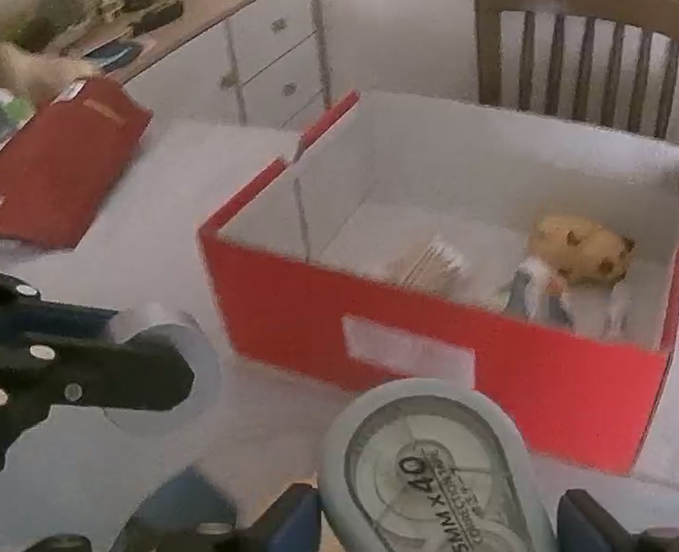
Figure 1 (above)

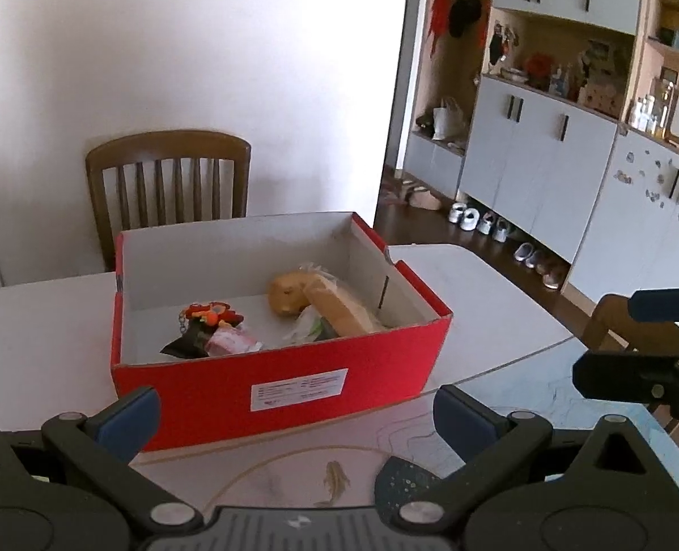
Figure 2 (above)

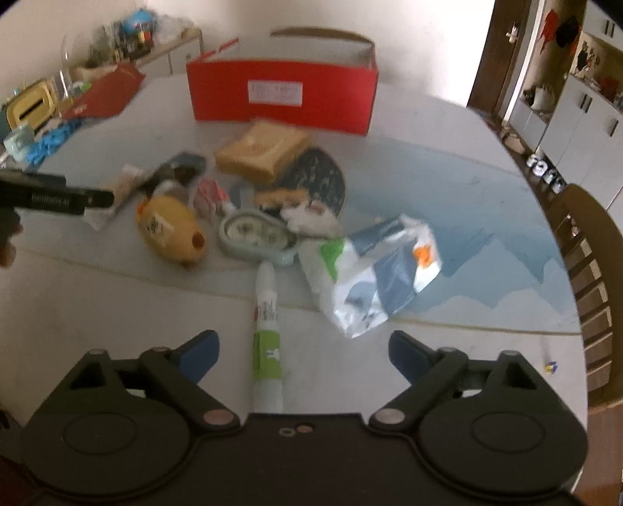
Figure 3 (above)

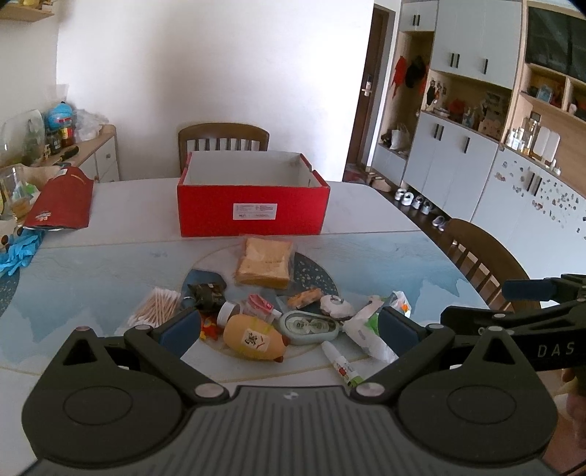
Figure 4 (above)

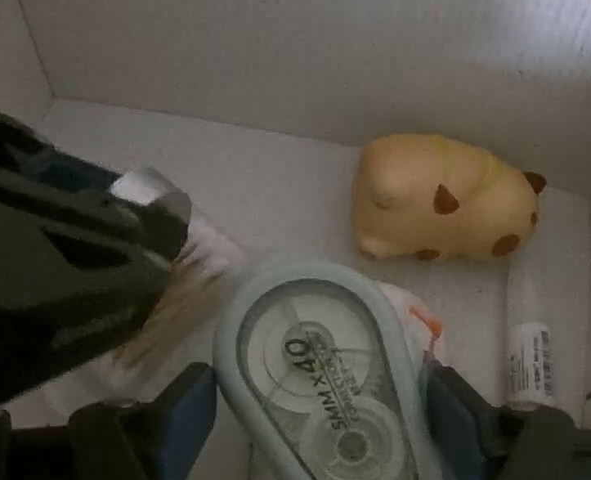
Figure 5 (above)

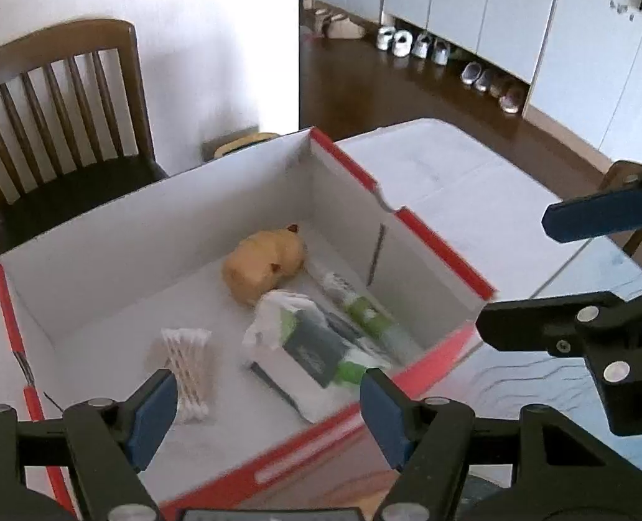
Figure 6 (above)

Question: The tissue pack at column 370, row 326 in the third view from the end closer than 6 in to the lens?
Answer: nope

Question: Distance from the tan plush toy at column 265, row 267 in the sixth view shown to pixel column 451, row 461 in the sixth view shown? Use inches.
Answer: roughly 11.9 in

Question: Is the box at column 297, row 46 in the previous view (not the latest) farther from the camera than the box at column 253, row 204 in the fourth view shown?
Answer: nope

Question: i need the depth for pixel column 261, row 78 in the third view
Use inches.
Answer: roughly 13.5 in

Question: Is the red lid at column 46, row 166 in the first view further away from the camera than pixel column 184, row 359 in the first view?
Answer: yep

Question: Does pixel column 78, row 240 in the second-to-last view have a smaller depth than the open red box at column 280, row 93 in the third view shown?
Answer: yep

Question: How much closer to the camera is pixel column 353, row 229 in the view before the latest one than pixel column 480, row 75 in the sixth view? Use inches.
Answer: 76.2 in

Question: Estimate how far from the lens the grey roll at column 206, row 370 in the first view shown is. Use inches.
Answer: roughly 7.7 in

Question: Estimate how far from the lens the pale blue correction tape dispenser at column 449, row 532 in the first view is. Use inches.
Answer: roughly 5.1 in

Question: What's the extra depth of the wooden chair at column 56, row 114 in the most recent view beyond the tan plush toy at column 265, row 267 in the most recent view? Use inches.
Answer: roughly 20.4 in

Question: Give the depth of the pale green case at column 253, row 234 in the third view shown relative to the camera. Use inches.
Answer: roughly 10.5 in

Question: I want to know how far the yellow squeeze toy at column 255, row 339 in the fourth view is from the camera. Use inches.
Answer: roughly 11.5 in

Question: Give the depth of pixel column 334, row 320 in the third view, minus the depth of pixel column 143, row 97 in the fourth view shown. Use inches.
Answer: -32.8 in

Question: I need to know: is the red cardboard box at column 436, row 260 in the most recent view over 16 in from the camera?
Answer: nope

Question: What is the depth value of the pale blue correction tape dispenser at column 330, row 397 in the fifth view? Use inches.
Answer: roughly 5.4 in

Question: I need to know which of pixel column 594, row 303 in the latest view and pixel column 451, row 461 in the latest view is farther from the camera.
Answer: pixel column 594, row 303 in the latest view

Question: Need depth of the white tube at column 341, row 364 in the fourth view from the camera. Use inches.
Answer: roughly 12.5 in

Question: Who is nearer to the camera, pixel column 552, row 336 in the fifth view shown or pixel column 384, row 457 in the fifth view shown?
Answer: pixel column 384, row 457 in the fifth view shown

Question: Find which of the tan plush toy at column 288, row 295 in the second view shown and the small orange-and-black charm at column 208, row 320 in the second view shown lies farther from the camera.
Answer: the tan plush toy

